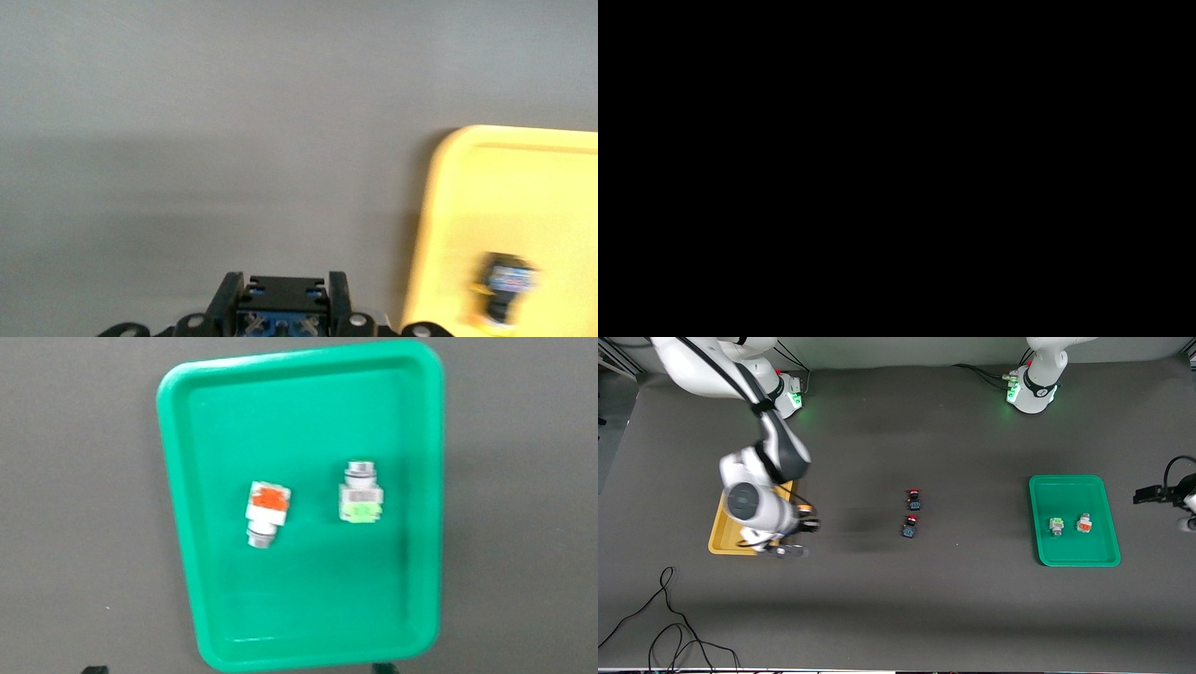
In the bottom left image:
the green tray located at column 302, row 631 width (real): 26.6 cm
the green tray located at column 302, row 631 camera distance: 51.6 cm
